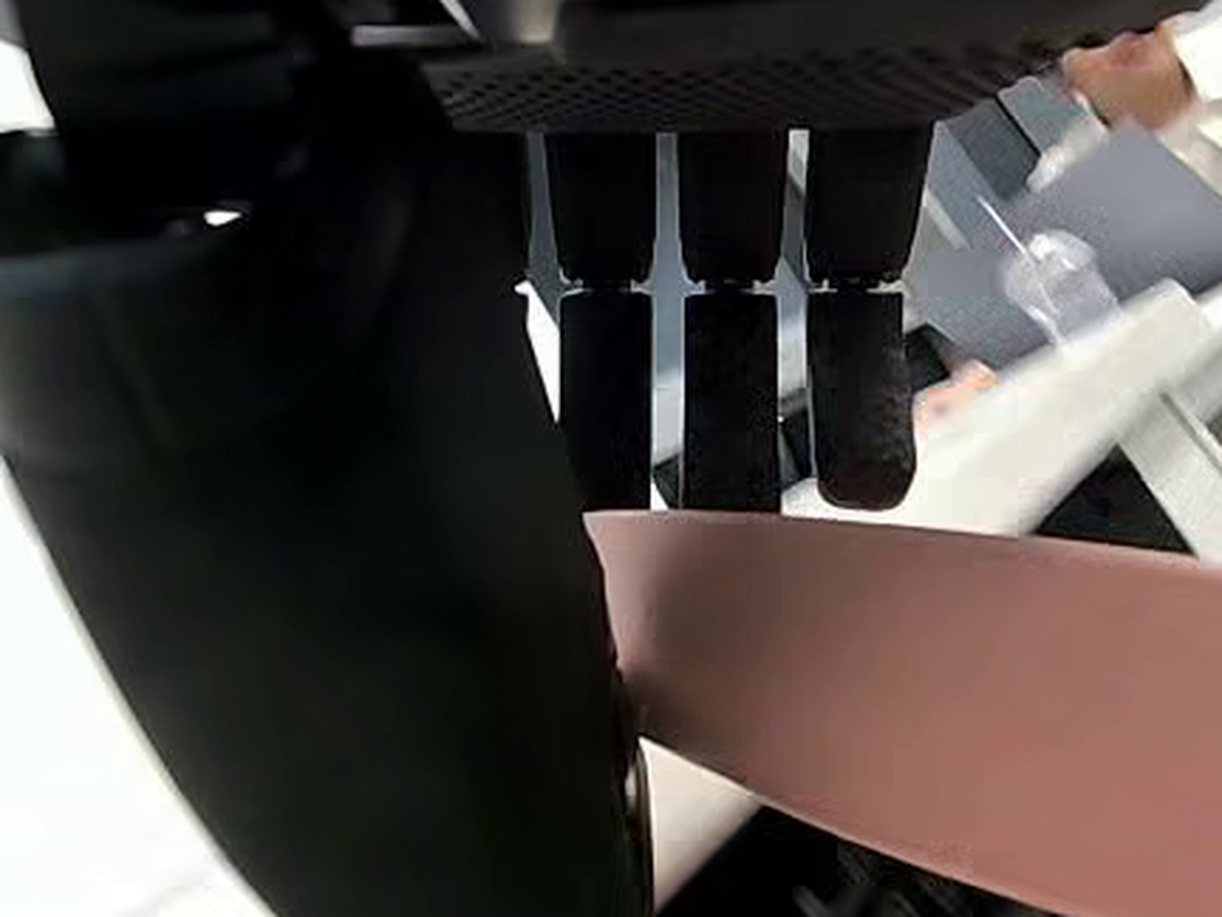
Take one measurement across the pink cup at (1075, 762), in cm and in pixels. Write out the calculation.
Actual span ≈ 2.8 cm
Opposite edges: (1055, 909), (1105, 548)
Span in pixels = √((1105 - 1055)² + (909 - 548)²) = 364 px
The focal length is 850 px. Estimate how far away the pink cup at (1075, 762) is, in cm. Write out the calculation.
Distance from the camera = focal length × actual span / span in pixels = 850 × 2.8 / 364 = 6.5 cm
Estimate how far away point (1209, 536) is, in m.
0.512
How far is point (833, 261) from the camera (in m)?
0.133
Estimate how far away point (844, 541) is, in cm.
8.3
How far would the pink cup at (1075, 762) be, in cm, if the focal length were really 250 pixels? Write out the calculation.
Distance from the camera = focal length × actual span / span in pixels = 250 × 2.8 / 364 = 1.9 cm
